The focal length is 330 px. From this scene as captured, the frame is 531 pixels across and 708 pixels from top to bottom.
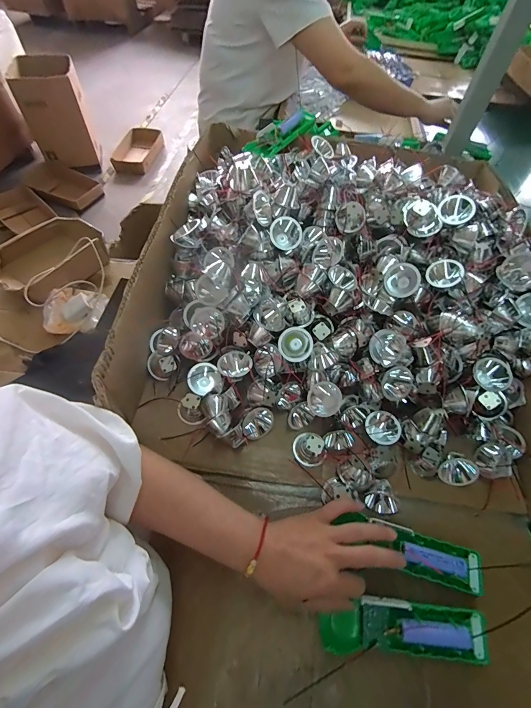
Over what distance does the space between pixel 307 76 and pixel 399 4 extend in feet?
2.053

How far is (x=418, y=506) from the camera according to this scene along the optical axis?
39.1 centimetres

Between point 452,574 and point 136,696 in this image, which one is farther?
point 452,574

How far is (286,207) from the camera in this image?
0.450 m

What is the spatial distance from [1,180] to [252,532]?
2.140m

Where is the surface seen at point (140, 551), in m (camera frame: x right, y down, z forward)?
(-0.101, 0.159, 0.266)

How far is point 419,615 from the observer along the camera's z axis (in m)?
0.319

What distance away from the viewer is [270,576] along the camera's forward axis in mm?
312

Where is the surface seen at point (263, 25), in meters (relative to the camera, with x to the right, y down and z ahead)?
(-0.005, -0.743, 0.743)

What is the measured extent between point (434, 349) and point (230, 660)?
0.389 m

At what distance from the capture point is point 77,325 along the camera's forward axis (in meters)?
0.717

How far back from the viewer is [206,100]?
92.5 cm

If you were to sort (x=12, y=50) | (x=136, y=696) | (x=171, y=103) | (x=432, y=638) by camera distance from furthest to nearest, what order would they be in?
(x=171, y=103) > (x=12, y=50) > (x=432, y=638) > (x=136, y=696)

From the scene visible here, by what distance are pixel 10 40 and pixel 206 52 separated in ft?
4.146

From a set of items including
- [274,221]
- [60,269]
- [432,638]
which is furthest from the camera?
[60,269]

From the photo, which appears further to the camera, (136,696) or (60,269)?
(60,269)

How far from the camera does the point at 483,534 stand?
36.3 cm

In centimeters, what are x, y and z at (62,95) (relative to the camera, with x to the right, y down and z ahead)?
(-91.7, -116.6, 147.9)

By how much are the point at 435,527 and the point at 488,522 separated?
5.7 cm

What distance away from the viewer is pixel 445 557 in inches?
13.53

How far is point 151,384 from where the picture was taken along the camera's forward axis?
44.7 centimetres

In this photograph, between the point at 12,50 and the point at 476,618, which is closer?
the point at 476,618

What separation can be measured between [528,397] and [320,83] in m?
1.012
